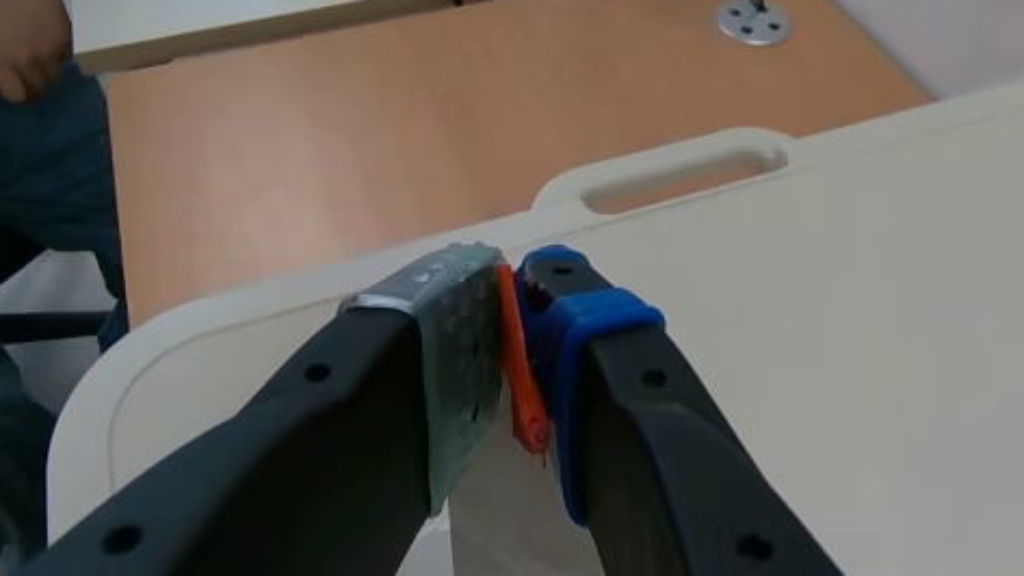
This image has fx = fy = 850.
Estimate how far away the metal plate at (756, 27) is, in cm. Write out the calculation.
Real size ≈ 7.6 cm
Edge pixels: (716, 15), (790, 31)
Apparent size = √((790 − 716)² + (31 − 15)²) = 76 px
Distance from the camera = focal length × real size ÷ apparent size = 850 × 7.6 ÷ 76 = 85.0 cm
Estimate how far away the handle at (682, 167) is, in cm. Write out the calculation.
Real size ≈ 13.2 cm
Edge pixels: (535, 205), (795, 139)
Apparent size = √((795 − 535)² + (205 − 139)²) = 268 px
Distance from the camera = focal length × real size ÷ apparent size = 850 × 13.2 ÷ 268 = 41.9 cm
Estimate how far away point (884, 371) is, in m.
0.339
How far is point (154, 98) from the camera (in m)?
0.750
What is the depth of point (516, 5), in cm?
86.5
